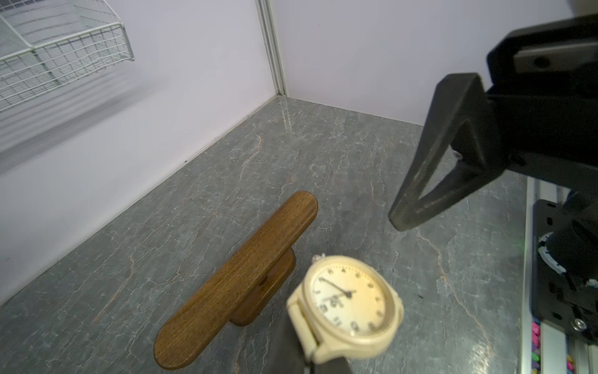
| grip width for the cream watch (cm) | 3.9 |
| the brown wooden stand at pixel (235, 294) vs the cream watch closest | cream watch |
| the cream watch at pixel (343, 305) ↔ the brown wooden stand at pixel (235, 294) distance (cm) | 22.1 |
